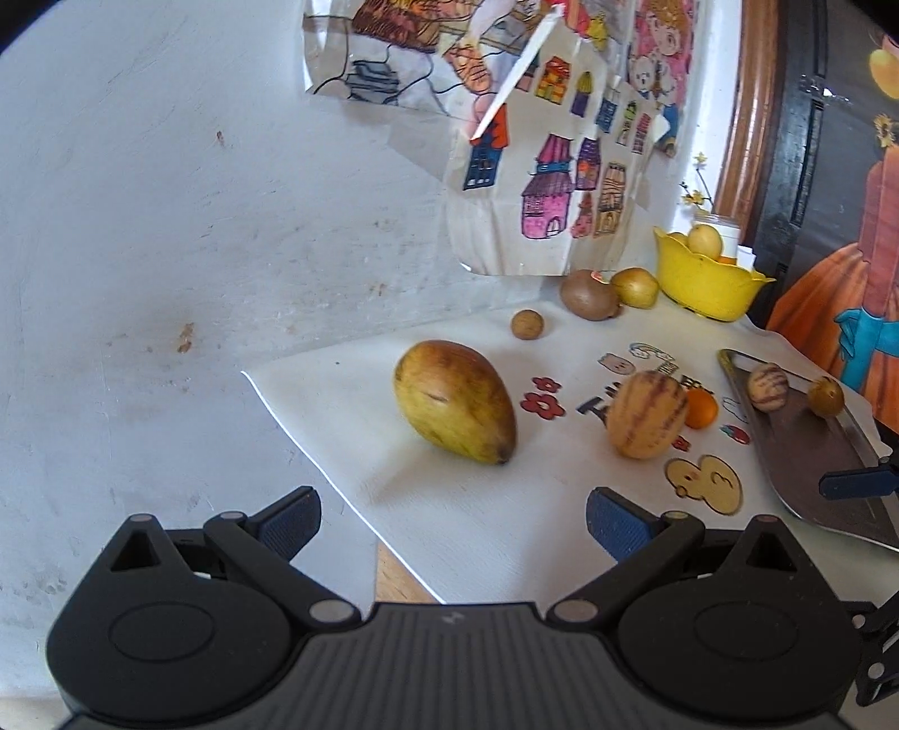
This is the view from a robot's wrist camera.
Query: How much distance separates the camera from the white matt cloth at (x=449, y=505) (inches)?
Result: 7.5 in
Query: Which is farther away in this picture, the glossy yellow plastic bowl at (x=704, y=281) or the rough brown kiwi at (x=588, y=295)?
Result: the glossy yellow plastic bowl
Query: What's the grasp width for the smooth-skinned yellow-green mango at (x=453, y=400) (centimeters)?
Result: 6.7 cm
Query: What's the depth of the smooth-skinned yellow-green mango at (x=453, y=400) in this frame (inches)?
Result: 7.7 in
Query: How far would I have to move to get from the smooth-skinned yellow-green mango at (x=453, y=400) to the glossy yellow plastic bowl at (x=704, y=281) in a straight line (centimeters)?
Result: 51.3 cm
